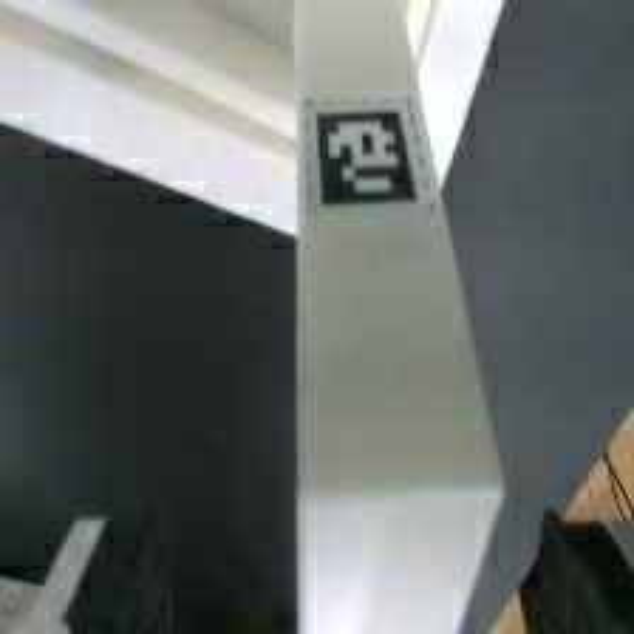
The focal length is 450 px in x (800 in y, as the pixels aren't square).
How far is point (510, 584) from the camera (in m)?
0.363
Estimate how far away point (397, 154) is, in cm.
9.9
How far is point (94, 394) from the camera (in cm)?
26.2
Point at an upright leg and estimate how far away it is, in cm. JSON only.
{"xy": [383, 369], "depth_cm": 7.4}
